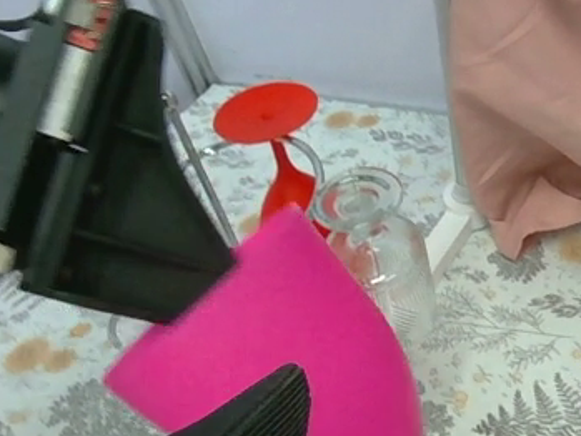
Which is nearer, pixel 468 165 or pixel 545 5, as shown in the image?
pixel 545 5

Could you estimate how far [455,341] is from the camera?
63.0 cm

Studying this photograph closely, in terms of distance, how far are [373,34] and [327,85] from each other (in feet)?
0.412

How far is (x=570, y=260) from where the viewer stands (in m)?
0.661

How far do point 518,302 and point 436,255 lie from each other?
94 millimetres

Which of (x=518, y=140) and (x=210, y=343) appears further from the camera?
(x=518, y=140)

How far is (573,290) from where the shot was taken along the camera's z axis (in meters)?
0.632

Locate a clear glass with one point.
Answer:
[385,247]

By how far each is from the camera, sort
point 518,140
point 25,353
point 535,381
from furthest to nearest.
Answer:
point 25,353, point 518,140, point 535,381

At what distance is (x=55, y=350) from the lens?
0.777 metres

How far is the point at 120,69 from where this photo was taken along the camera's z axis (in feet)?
0.862

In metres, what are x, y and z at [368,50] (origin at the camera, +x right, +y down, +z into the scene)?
(0.102, -0.210, 0.933)

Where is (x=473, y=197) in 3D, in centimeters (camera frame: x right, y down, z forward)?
(17.7, -2.1, 68.7)

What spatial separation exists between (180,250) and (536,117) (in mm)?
397

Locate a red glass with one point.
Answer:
(277, 135)

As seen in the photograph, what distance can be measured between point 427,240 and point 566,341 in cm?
17.9

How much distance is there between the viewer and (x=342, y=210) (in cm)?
43.9

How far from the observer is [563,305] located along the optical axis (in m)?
0.622

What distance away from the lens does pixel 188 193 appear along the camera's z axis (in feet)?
0.910
